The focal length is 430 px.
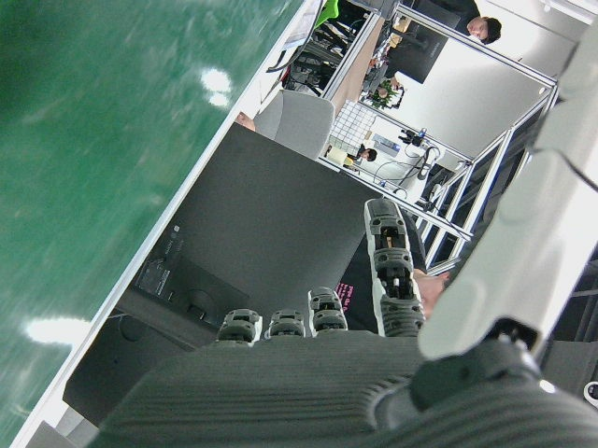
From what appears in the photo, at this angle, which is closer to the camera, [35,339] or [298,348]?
[298,348]

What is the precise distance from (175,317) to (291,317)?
15.37 inches

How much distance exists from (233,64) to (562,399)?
0.776 feet

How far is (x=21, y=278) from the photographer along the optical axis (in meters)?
0.165

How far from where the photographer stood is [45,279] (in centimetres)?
18.0

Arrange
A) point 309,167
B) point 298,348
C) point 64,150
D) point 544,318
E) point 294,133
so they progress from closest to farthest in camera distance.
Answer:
1. point 544,318
2. point 298,348
3. point 64,150
4. point 309,167
5. point 294,133

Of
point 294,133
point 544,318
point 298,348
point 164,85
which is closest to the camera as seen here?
point 544,318

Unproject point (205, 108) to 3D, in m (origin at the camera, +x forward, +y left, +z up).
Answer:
(0.246, 0.054, 0.067)

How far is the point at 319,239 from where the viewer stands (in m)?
0.603

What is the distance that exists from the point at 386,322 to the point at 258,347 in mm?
99

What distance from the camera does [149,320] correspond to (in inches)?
22.18

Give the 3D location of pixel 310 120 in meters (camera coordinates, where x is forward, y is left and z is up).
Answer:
(2.225, -0.053, 0.547)

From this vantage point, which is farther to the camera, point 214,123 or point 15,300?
point 214,123

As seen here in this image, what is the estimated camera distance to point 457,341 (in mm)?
76

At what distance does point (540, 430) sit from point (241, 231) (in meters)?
0.582

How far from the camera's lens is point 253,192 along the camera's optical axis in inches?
24.68

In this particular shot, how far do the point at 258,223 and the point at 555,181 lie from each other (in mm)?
562

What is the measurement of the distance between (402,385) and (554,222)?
0.040m

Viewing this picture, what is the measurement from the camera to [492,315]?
0.238 feet

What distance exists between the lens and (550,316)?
0.234 feet

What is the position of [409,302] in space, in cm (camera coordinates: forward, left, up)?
(18.4, -4.6, -3.2)

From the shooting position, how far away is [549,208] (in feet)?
0.234

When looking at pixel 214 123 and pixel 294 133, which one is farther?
pixel 294 133
